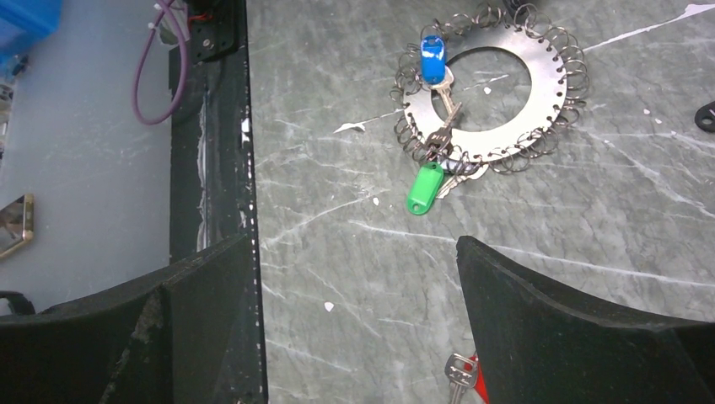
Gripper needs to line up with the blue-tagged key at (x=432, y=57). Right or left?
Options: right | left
right

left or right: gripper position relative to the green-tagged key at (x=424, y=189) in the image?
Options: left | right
left

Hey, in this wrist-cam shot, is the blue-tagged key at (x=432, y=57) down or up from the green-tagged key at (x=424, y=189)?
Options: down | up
up

